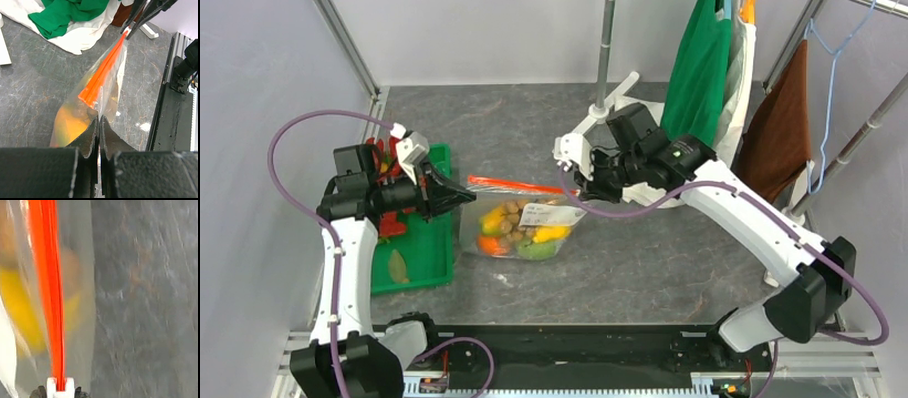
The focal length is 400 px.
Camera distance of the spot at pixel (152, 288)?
Roughly 15.3 inches.
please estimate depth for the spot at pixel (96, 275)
I'd estimate 14.9 inches.
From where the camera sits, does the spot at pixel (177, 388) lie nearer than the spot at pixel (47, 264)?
no
